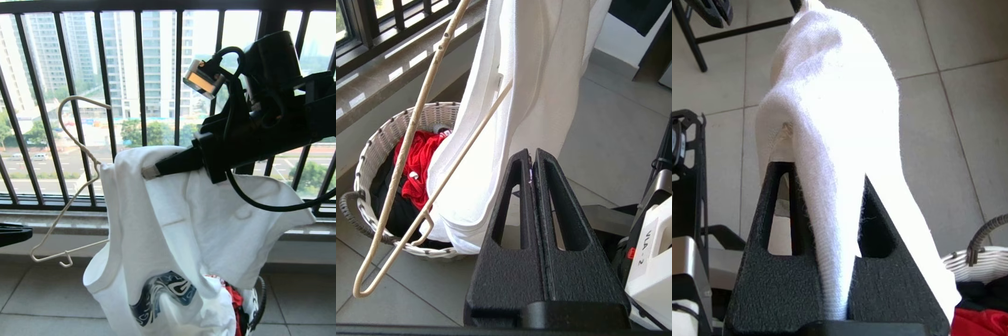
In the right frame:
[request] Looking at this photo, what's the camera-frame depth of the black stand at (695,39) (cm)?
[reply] 122.9 centimetres
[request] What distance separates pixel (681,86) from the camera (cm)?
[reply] 133.3 centimetres
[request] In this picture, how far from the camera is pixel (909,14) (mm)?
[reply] 1310 millimetres
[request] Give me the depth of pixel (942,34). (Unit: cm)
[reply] 124.7 centimetres
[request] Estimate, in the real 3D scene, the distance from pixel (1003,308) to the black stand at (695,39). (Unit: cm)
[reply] 115.4 centimetres
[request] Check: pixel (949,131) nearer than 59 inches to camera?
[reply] Yep
